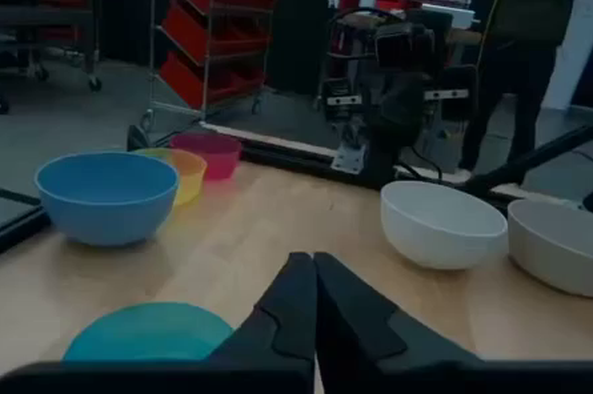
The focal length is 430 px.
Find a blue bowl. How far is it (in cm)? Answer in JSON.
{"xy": [105, 189], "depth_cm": 53.0}
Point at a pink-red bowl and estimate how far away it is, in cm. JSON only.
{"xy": [215, 147], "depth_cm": 77.3}
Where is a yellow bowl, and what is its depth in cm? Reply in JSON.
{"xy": [188, 163], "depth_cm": 66.6}
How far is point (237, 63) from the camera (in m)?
3.731
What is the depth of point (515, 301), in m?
0.494
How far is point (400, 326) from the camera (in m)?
0.068
